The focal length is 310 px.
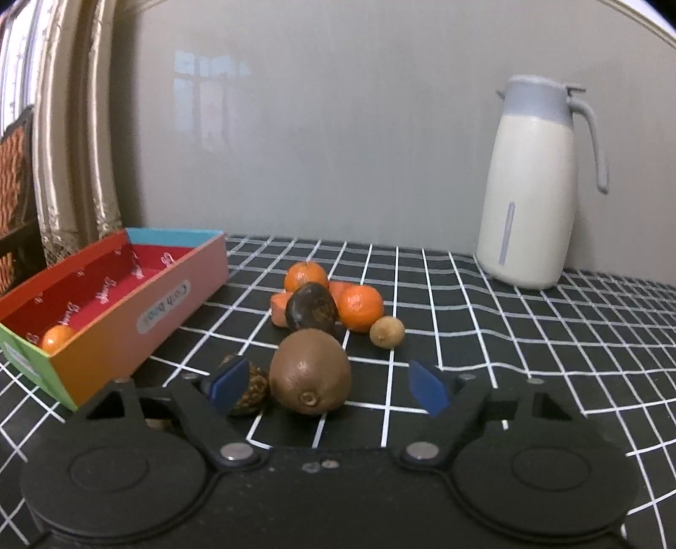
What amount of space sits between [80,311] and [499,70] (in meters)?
0.642

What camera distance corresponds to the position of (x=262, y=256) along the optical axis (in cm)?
41.5

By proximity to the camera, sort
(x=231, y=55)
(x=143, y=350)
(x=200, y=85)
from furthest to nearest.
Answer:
(x=200, y=85)
(x=231, y=55)
(x=143, y=350)

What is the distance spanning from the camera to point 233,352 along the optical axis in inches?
9.30

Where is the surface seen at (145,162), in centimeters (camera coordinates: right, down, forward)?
(-38.4, -25.7, 53.7)

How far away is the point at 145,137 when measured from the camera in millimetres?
513

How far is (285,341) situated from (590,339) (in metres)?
0.299

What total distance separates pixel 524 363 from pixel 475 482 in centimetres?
22.3

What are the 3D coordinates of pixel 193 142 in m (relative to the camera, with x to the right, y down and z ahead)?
(-0.253, -0.264, 0.499)

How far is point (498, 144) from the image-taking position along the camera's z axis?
316 mm

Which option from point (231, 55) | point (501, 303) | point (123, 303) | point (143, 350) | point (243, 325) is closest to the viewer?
point (123, 303)

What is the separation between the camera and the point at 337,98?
420 millimetres

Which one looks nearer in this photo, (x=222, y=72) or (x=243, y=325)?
(x=243, y=325)

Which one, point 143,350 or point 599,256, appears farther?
point 599,256

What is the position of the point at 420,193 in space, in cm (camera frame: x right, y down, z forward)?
(13.6, -14.1, 45.2)

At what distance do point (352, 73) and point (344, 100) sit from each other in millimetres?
48

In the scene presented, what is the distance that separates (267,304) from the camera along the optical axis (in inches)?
11.96

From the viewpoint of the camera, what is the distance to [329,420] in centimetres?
18.0

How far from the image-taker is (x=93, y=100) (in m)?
0.416

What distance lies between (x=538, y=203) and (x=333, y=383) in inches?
11.91

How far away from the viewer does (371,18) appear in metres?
0.350

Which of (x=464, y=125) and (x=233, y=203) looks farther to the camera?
(x=233, y=203)

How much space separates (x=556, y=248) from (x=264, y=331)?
343 millimetres
